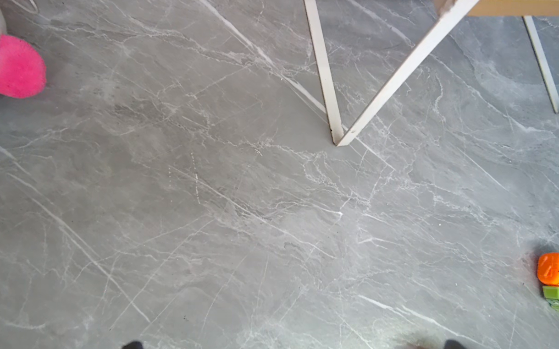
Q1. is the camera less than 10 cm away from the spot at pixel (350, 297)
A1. No.

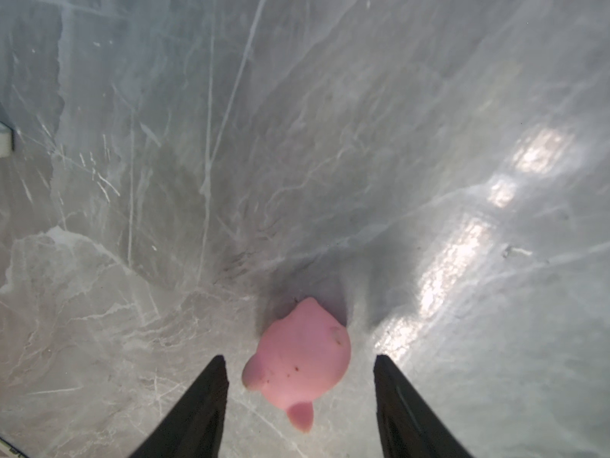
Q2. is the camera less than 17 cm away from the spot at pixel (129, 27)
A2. Yes.

